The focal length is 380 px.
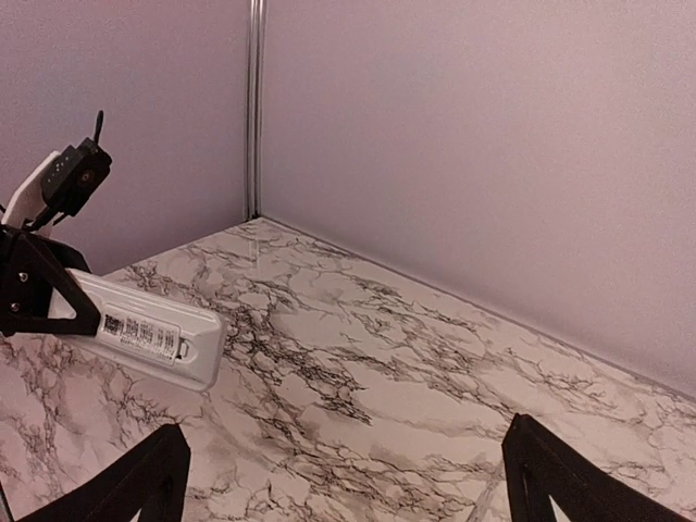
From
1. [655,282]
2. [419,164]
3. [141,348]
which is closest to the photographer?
[141,348]

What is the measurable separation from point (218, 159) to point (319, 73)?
31.3 centimetres

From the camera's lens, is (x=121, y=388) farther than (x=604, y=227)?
No

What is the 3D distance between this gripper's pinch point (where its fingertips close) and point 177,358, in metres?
0.14

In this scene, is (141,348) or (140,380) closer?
(141,348)

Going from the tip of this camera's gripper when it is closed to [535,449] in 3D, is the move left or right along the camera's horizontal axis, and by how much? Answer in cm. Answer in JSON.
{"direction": "right", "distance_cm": 4.6}

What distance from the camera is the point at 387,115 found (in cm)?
65.3

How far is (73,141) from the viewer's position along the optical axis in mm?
546

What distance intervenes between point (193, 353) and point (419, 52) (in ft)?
1.96

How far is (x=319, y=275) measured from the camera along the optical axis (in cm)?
68.5

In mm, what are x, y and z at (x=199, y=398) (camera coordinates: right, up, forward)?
(-168, -168, 406)

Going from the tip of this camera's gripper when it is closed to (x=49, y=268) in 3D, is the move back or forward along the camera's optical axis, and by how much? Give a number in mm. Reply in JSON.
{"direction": "forward", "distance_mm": 92}

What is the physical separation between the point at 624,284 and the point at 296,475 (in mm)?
541

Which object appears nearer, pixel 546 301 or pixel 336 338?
pixel 336 338

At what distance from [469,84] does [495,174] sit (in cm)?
15.4

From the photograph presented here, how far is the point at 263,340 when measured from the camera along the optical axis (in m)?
0.51

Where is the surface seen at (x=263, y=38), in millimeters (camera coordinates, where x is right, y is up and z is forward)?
(-180, 519, 771)

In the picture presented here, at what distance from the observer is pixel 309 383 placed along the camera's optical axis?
448mm

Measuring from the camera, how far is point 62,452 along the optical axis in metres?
0.29

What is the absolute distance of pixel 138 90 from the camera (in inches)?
24.27

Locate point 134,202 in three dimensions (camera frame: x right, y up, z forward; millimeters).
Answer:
(-430, 116, 699)

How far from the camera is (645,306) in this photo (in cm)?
45.5

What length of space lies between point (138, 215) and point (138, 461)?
30.13 inches

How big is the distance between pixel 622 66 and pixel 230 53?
2.548ft

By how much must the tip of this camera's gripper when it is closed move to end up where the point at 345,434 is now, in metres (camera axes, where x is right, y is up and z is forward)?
(0.004, -0.143, 0.289)

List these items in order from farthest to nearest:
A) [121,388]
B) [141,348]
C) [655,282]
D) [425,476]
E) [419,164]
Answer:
1. [419,164]
2. [655,282]
3. [121,388]
4. [425,476]
5. [141,348]

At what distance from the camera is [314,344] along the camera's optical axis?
0.52m
